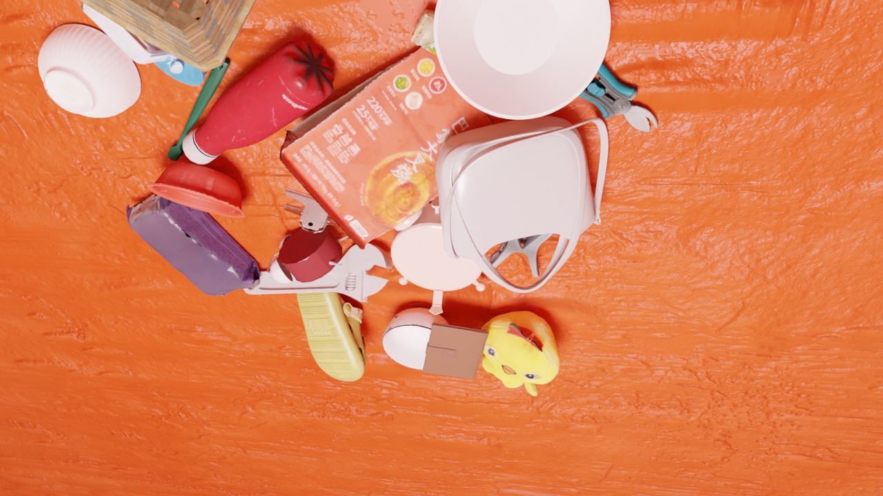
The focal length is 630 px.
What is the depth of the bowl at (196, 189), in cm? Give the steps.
Edges: (148, 184), (244, 214)
Real span parallel to the image plane ~ 13.7 cm
Span in the image = sqrt((244 - 148)**2 + (214 - 184)**2) = 101 px
Distance = focal length * real span / span in the image = 630 * 13.7 / 101 = 85.5 cm
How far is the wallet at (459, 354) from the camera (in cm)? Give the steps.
Edges: (426, 347), (482, 355)
Real span parallel to the image plane ~ 8.8 cm
Span in the image = sqrt((482 - 426)**2 + (355 - 347)**2) = 57 px
Distance = focal length * real span / span in the image = 630 * 8.8 / 57 = 97.3 cm
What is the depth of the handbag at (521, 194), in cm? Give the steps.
Edges: (521, 119), (521, 292)
Real span parallel to the image plane ~ 20.8 cm
Span in the image = 292 - 119 = 173 px
Distance = focal length * real span / span in the image = 630 * 20.8 / 173 = 75.7 cm
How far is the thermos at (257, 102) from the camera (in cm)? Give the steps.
Edges: (183, 153), (327, 57)
Real span parallel to the image plane ~ 21.0 cm
Span in the image = sqrt((327 - 183)**2 + (153 - 57)**2) = 173 px
Distance = focal length * real span / span in the image = 630 * 21.0 / 173 = 76.5 cm
